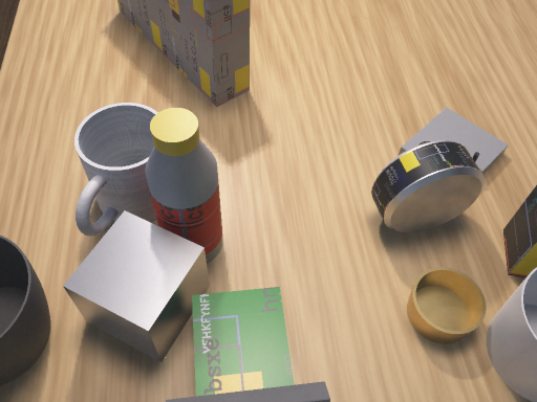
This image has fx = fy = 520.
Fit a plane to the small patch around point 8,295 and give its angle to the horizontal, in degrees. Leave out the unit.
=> 0
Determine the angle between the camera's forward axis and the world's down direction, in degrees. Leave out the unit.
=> 35
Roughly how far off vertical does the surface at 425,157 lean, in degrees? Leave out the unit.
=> 73
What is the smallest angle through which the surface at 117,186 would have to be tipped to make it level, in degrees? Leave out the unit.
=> 90
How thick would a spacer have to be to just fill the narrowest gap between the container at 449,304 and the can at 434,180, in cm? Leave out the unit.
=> 4
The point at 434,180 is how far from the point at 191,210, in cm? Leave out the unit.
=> 18
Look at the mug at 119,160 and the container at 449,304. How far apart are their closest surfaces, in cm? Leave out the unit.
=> 21
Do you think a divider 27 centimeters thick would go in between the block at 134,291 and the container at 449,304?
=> No
